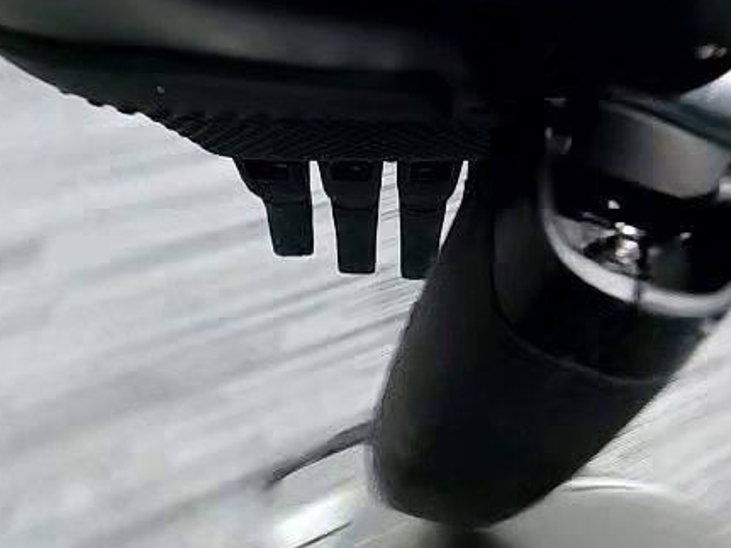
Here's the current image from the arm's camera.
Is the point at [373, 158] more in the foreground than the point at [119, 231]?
yes
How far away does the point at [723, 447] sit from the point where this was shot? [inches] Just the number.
27.6
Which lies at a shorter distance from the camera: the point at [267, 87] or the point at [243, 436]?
point at [267, 87]
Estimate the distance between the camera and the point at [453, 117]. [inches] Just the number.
2.3
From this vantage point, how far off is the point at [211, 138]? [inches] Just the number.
3.1
